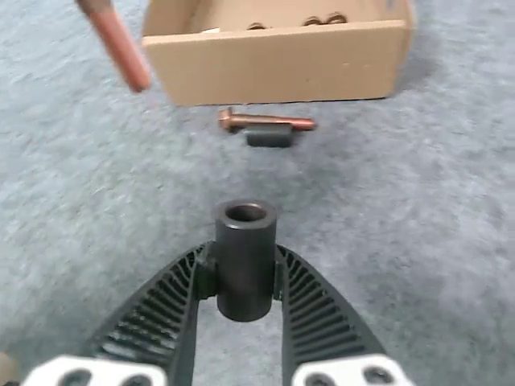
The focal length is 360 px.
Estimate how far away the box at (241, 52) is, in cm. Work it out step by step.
Actual size ≈ 18.7 cm
Edges: (146, 52), (405, 52)
Size in pixels = 405 − 146 = 259 px
Distance from the camera = focal length × actual size ÷ size in pixels = 360 × 18.7 ÷ 259 = 26.0 cm
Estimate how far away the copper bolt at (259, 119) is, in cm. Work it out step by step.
Actual size ≈ 7.3 cm
Edges: (218, 119), (311, 119)
Size in pixels = 311 − 218 = 93 px
Distance from the camera = focal length × actual size ÷ size in pixels = 360 × 7.3 ÷ 93 = 28.3 cm
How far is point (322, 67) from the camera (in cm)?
26.9
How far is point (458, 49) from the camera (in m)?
0.310
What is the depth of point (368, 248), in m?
0.235
